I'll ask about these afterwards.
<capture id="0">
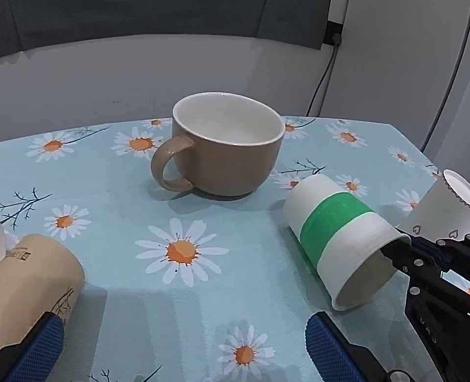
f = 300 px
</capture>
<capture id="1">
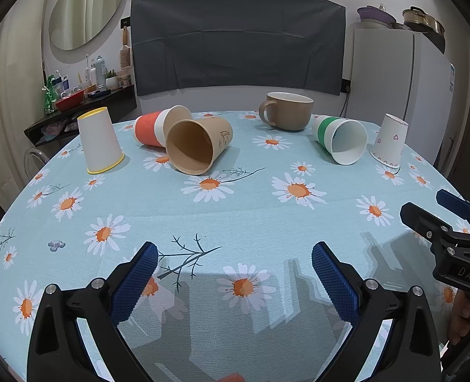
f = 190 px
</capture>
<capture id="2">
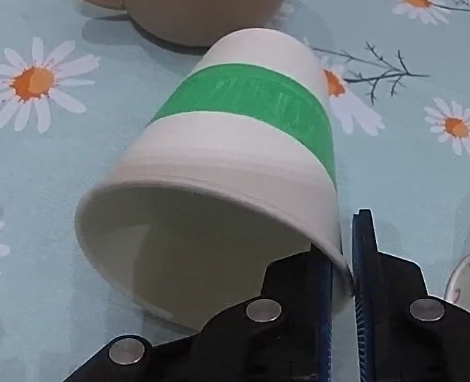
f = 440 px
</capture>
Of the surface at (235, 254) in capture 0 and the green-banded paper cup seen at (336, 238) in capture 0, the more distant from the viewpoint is the surface at (235, 254) in capture 0.
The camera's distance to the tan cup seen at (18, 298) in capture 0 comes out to 110mm.
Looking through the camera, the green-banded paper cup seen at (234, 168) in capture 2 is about 98mm away.
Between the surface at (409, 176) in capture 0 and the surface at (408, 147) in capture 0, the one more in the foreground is the surface at (409, 176) in capture 0.
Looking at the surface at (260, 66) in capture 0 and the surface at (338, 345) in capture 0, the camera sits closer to the surface at (338, 345) in capture 0.
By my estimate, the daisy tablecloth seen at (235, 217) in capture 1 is 182mm from the camera.
